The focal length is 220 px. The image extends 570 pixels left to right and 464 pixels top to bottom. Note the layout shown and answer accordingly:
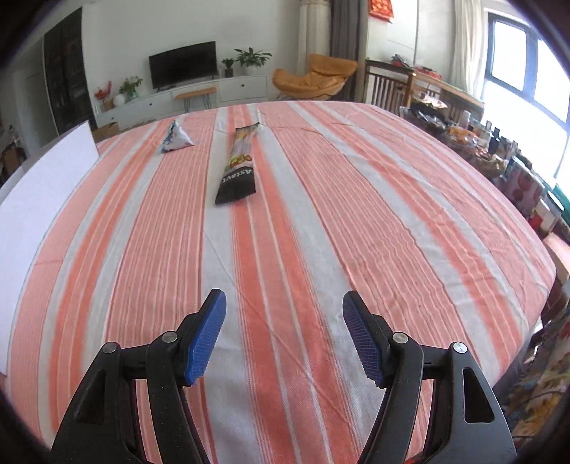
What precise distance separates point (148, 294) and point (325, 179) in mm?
218

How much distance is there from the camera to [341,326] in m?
0.13

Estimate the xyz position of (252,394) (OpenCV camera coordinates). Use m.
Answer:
(-0.017, 0.090, 0.101)

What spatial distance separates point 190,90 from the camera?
204.7 cm

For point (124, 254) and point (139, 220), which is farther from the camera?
point (139, 220)

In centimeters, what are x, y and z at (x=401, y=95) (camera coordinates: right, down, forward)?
(106.3, -124.0, 144.4)

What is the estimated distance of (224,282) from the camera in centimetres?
15.4

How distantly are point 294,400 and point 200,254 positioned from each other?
12.9cm

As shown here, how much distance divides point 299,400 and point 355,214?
0.17m

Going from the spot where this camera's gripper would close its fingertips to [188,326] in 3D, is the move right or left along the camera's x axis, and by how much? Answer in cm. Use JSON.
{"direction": "left", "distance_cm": 4.0}

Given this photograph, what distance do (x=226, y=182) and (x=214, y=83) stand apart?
2663 mm

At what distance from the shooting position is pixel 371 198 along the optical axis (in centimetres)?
22.5

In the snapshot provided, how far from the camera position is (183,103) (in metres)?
2.13

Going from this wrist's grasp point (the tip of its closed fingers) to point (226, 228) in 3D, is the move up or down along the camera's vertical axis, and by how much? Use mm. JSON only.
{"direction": "up", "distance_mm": 43}

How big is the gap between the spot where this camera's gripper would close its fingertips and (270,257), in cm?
4.7

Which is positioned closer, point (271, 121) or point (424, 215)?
point (424, 215)

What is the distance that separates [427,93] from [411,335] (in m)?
3.00

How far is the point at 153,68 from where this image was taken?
5.832 feet

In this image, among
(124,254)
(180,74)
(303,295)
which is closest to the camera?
(303,295)

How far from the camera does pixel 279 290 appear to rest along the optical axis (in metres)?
0.15

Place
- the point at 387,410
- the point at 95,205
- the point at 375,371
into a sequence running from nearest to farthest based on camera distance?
the point at 387,410, the point at 375,371, the point at 95,205

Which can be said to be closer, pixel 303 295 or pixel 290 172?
pixel 303 295

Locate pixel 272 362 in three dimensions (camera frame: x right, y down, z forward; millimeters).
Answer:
(-6, 75, 115)

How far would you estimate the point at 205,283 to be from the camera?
0.15 m

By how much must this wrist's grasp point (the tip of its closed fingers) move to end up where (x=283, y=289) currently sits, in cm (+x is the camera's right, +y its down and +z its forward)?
(0.0, 0.1, 2.2)

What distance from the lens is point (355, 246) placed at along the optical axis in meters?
0.18

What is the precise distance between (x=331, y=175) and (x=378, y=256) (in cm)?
12.6
